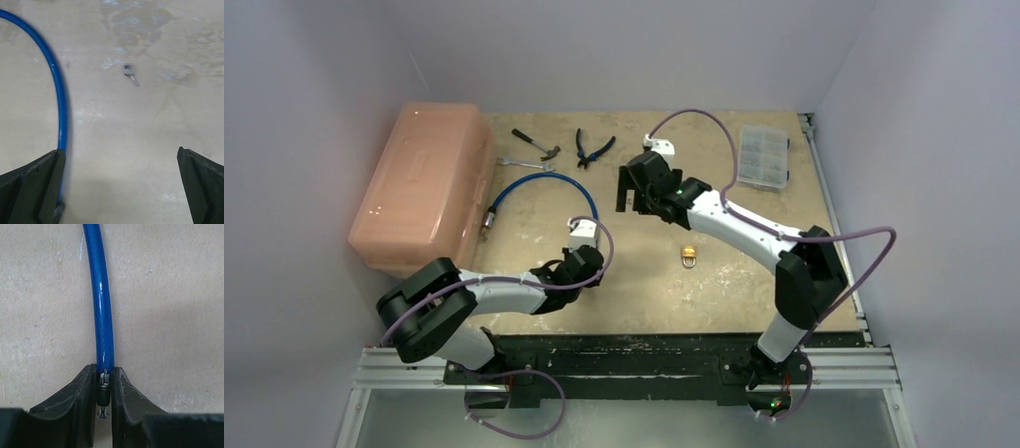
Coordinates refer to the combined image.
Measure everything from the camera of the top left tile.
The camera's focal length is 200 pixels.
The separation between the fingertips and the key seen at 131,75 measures 6.1 inches.
